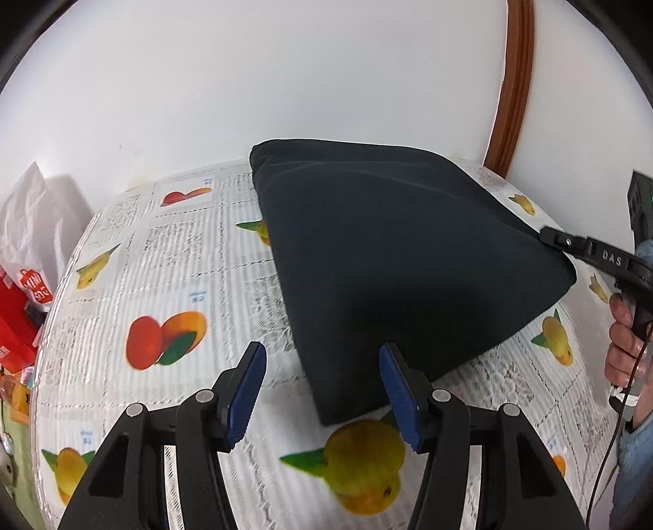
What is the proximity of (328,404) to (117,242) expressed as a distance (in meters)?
0.334

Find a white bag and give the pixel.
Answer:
(29, 228)

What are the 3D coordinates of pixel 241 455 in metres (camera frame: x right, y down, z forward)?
(-0.049, 0.107, 0.120)

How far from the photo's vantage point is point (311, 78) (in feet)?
1.111

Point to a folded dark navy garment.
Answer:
(392,253)

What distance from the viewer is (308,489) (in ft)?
0.352

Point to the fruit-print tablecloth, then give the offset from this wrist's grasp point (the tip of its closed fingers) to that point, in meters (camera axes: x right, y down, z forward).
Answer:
(163, 285), offset (-0.158, -0.030, 0.083)

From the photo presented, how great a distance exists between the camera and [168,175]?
383mm

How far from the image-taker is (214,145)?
0.379 meters

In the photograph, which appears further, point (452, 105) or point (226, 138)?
point (452, 105)

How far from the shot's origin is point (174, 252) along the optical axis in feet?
0.809

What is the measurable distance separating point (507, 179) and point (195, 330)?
31.11 inches

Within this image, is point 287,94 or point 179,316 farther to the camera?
point 287,94

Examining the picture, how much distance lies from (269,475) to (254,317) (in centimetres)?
12.4

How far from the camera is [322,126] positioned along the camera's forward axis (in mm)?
416

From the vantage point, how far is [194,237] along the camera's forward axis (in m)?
0.264

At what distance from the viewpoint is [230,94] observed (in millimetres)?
319

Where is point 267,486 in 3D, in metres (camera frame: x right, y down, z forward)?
(-0.031, 0.120, 0.106)

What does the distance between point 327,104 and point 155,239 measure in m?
0.378

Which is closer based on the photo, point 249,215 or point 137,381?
point 137,381
